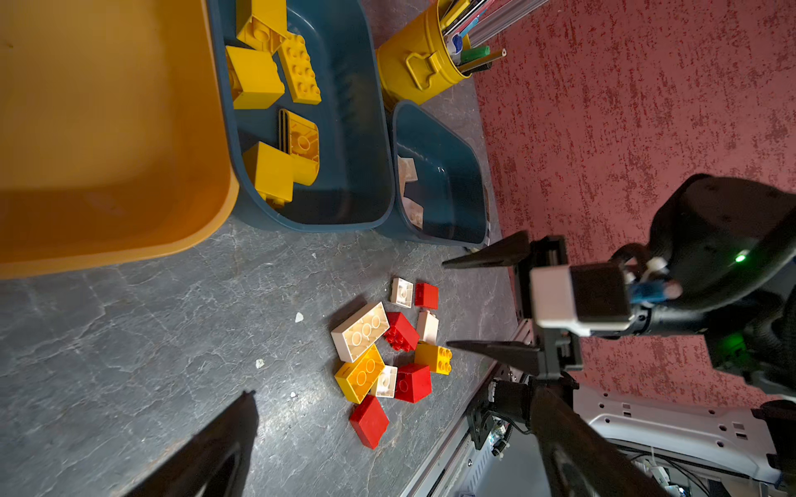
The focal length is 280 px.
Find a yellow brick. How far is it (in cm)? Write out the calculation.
Location: (432, 356)
Edges: (415, 353), (449, 362)
Span in the image = √((449 - 415)² + (362 - 353)²) = 35 px
True span ≈ 4.8 cm
Depth = focal length × true span / span in the image = 280 × 4.8 / 35 = 38.4 cm
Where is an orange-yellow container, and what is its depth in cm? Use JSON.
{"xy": [418, 71], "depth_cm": 35.7}
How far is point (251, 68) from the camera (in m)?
0.224
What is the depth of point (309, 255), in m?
0.286
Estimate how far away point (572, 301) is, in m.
0.155
